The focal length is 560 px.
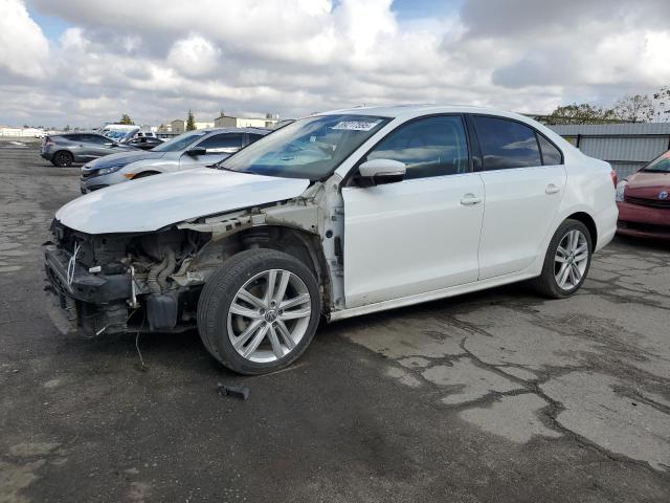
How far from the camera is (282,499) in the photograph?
2.31 m

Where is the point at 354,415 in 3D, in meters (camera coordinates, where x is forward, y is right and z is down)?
(3.00, 0.10, 0.87)

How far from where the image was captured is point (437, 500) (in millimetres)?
2326

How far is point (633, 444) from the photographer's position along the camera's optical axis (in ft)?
9.06

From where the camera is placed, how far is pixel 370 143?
384 cm

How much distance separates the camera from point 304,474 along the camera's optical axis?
8.16ft

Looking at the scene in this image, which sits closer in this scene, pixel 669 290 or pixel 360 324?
pixel 360 324

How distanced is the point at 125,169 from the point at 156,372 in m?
6.59

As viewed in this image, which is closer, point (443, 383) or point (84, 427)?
point (84, 427)

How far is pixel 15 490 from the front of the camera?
7.66 feet

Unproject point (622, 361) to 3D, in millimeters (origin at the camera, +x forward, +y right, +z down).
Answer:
(3805, 1944, 740)

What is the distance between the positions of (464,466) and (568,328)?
2.28m

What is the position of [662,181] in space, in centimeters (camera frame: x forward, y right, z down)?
(777, 452, -96)

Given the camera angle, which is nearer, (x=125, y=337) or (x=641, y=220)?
(x=125, y=337)

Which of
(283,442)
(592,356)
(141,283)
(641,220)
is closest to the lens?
(283,442)

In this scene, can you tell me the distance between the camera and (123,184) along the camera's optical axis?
407 centimetres

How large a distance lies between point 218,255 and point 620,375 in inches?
104

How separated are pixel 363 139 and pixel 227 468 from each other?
231 centimetres

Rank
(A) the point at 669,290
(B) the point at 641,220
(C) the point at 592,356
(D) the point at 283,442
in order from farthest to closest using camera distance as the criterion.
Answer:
(B) the point at 641,220, (A) the point at 669,290, (C) the point at 592,356, (D) the point at 283,442

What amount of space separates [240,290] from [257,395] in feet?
1.98

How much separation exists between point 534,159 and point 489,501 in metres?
3.23

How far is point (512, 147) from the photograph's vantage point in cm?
462

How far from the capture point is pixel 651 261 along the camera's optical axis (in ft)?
23.1
